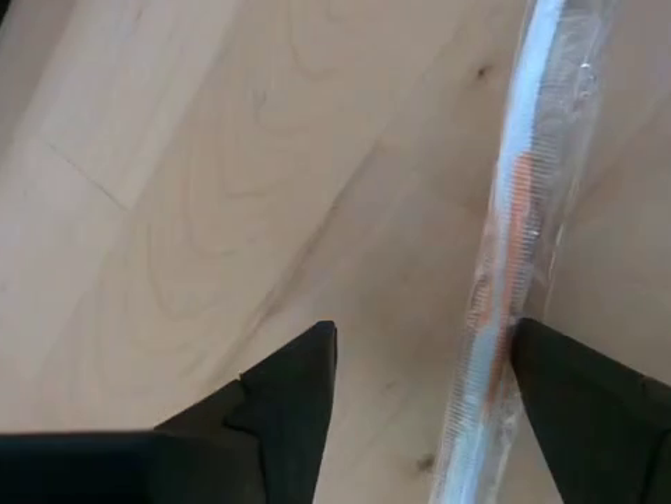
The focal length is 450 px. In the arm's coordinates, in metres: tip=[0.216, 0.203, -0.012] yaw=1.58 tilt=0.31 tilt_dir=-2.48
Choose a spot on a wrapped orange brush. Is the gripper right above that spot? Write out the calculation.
Wrapped orange brush: pixel (510, 266)
Going straight down, the gripper lands at: (423, 335)
Offset right in the image ≈ 0.019 m
Offset up in the image ≈ 0.019 m
Image right, in the arm's axes = (cos(yaw), sin(yaw)) = (cos(1.58), sin(1.58)) = (-0.009, 1.000)
Image up, in the arm's axes = (-sin(yaw), cos(yaw)) = (-1.000, -0.009)
Move = offset right × image right + offset up × image up = 0.019 × (-0.009, 1.000) + 0.019 × (-1.000, -0.009) = (-0.019, 0.019) m
New position = tip + move = (0.216, 0.203) + (-0.019, 0.019) = (0.197, 0.222) m
Length of the move = √((-0.019)² + 0.019²) = 0.027 m
Lined up (within 0.02 m)? 0.027 ≥ 0.02, so no
